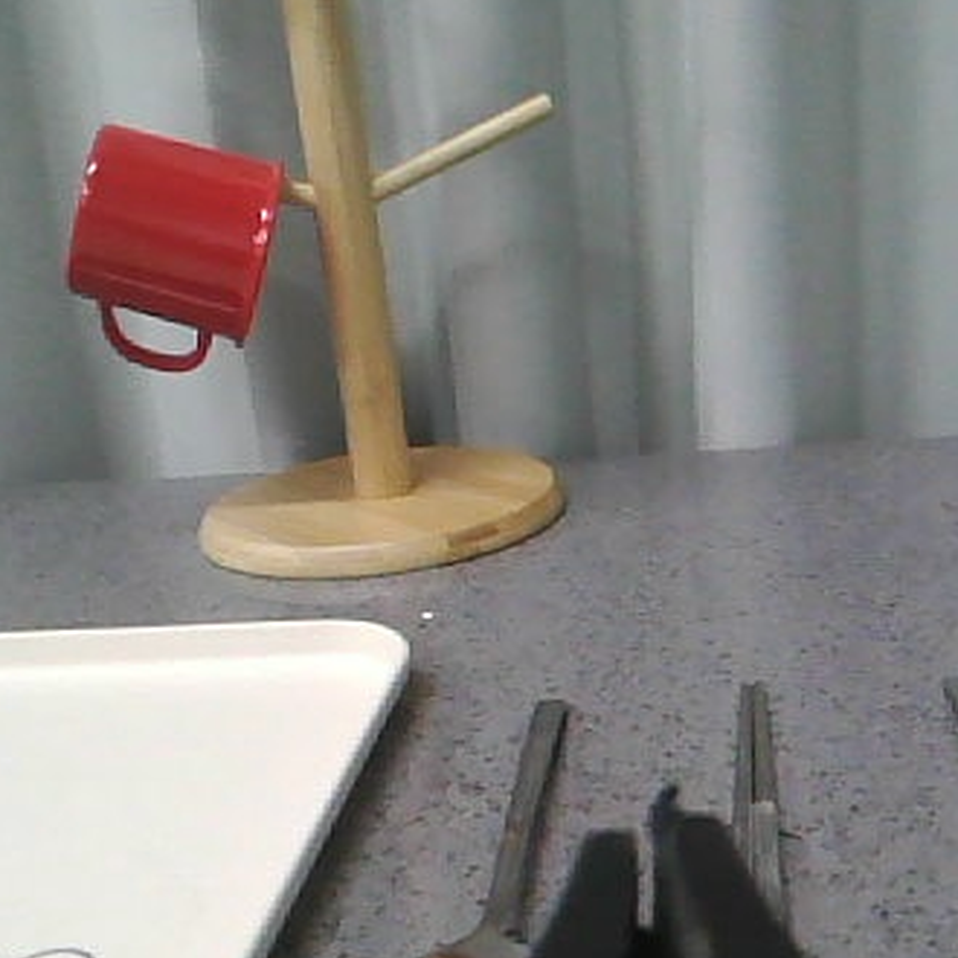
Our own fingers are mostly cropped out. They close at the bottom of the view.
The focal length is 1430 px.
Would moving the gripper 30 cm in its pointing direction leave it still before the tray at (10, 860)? No
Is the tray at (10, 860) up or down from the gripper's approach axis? Down
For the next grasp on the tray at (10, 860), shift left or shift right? Left
